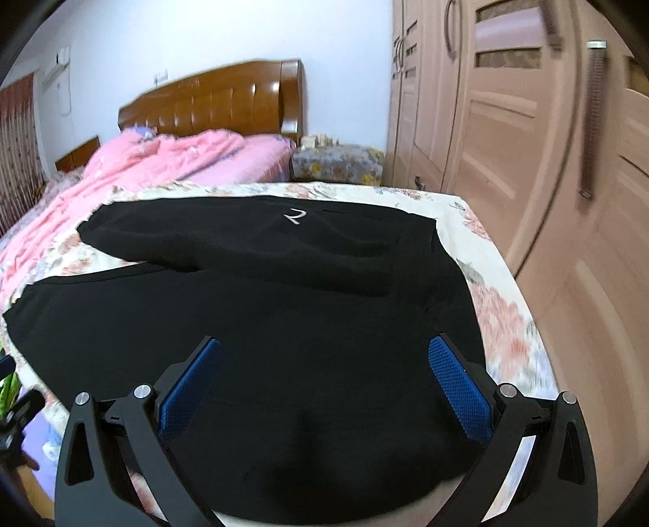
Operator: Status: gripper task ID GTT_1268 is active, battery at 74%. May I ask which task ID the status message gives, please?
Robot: GTT_1268
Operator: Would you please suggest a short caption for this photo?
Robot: Black garment laid out in a bedroom
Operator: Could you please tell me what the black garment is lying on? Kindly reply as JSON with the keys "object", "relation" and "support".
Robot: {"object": "black garment", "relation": "on", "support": "floral cloth"}
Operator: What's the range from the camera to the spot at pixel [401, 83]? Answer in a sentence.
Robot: The camera is 103.8 cm from the spot at pixel [401, 83].
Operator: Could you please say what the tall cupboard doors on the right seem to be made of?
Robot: Wood, or a wood-look material
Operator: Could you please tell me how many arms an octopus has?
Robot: Eight
